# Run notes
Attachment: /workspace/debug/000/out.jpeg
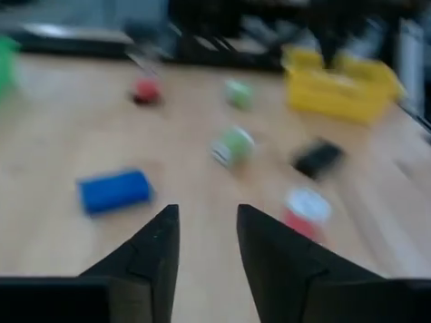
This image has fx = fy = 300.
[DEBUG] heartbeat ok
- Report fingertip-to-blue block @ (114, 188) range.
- The blue block @ (114, 188) sits 0.173 meters from the gripper's fingertips.
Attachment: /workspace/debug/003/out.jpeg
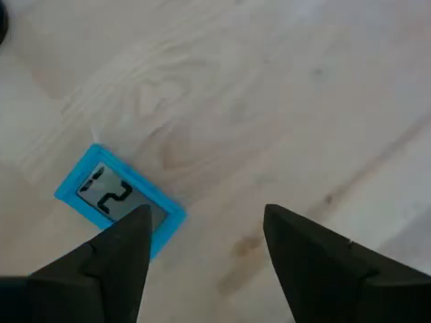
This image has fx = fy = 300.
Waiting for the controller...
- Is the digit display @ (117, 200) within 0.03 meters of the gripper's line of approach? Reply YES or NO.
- NO
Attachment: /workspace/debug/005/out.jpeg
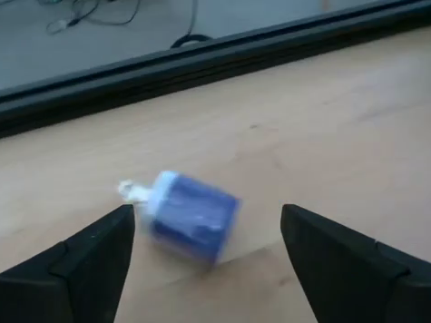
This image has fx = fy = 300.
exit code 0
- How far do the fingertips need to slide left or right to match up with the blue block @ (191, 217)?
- Centering the tool tip on the blue block @ (191, 217) calls for a sideways translation of 0.005 meters to the left.
